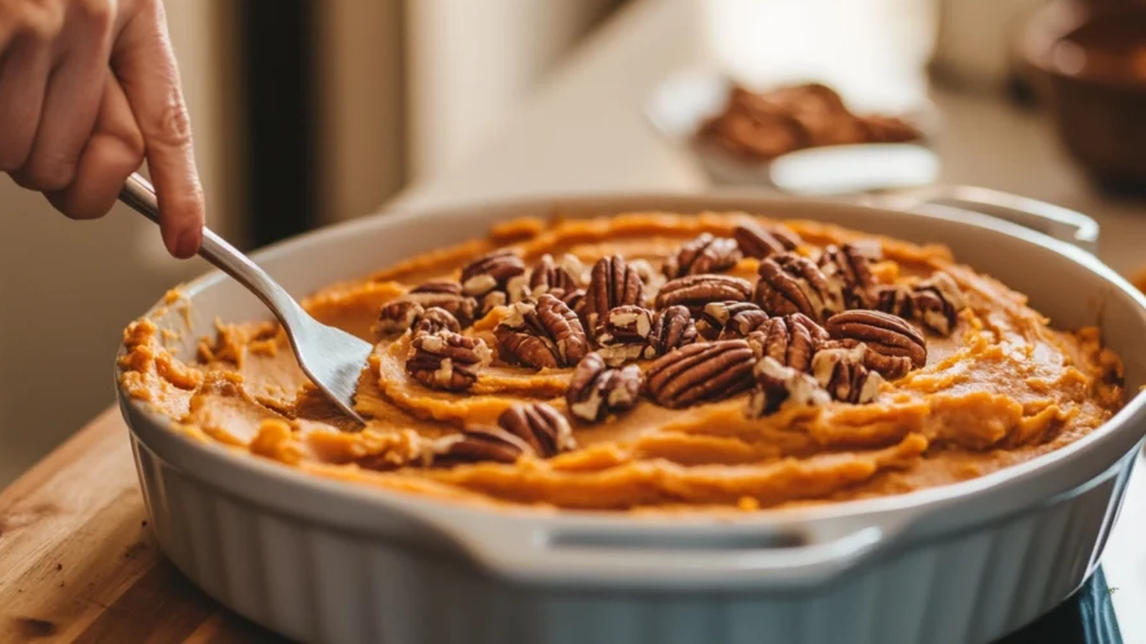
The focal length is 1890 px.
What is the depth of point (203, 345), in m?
0.570
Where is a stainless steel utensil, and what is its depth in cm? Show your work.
Location: (302, 327)
Endpoints: (129, 177), (362, 418)
Span in the image = √((362 - 129)² + (418 - 177)²) = 335 px
Physical span ≈ 9.6 cm
Distance = focal length · physical span / span in the image = 1890 · 9.6 / 335 = 54.2 cm
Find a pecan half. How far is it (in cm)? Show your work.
Location: (701, 373)
Endpoints: (646, 384), (754, 360)
Span in the image = √((754 - 646)² + (384 - 360)²) = 111 px
Physical span ≈ 2.9 cm
Distance = focal length · physical span / span in the image = 1890 · 2.9 / 111 = 49.4 cm
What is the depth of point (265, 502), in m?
0.443
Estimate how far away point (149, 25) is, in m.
0.495
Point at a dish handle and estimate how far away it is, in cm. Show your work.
Location: (668, 552)
Endpoints: (437, 529), (886, 545)
Span in the image = √((886 - 437)² + (545 - 529)²) = 449 px
Physical span ≈ 9.8 cm
Distance = focal length · physical span / span in the image = 1890 · 9.8 / 449 = 41.3 cm
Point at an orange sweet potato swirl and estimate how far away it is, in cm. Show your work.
Location: (644, 445)
Endpoints: (128, 389), (1122, 397)
Span in the image = √((1122 - 128)² + (397 - 389)²) = 994 px
Physical span ≈ 26.2 cm
Distance = focal length · physical span / span in the image = 1890 · 26.2 / 994 = 49.8 cm
